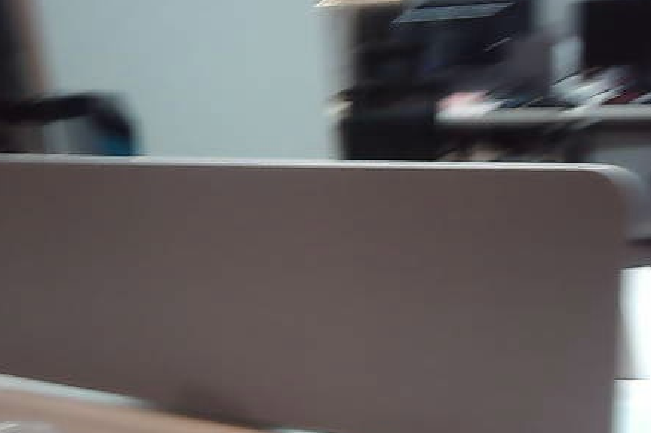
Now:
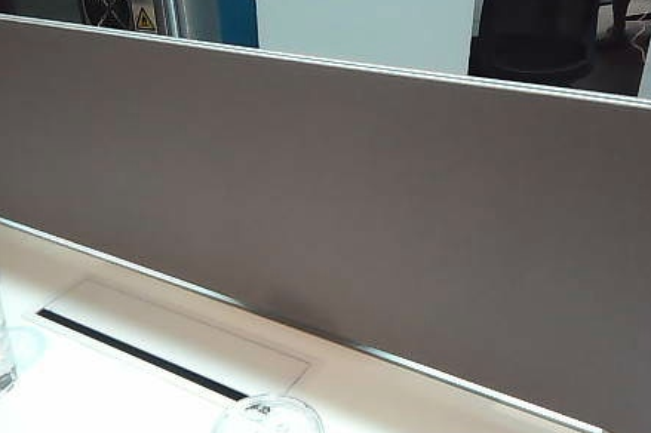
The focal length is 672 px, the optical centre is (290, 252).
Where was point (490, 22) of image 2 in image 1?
hidden
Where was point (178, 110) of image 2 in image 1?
[84, 217]
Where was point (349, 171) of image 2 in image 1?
[247, 252]
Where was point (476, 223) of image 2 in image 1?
[362, 283]
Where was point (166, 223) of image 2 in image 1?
[73, 332]
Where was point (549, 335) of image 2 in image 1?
[438, 380]
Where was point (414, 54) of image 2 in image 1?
hidden
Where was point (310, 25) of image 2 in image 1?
hidden
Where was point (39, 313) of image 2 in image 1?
out of view
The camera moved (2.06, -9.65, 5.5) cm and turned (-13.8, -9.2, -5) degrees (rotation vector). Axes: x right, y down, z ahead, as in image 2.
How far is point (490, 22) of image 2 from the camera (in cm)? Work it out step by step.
Same point in image 1: hidden, so can't triangulate
Depth by eye ≈ 281.1 cm
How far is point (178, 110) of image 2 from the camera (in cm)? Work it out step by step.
Same point in image 1: (84, 217)
Lens distortion: small
With the camera's turn undone = (84, 217) rotated by (13.8, 9.2, 5) degrees = (202, 40)
Disparity in y = 40 - 110 = -70 px
Pixels from centre = 40 - 252 = -212 px
Depth = (focal length * move down - pixels from centre * move ahead) / disparity = (672 * (-9.65) - (-212) * 5.5) / (-70) = (-6484.8 - (-1166)) / (-70) = -5318.8 / (-70) = 76.0 cm
